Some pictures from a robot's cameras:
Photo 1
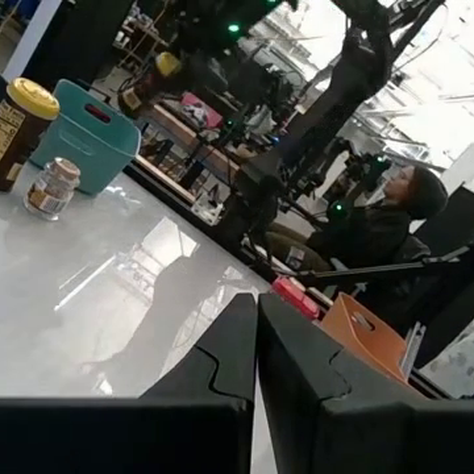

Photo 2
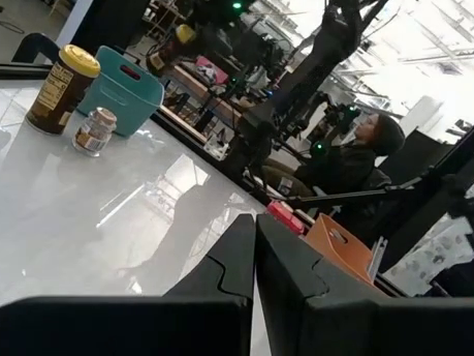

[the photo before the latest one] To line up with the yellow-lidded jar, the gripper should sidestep left.
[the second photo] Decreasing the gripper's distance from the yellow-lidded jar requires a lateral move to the left.
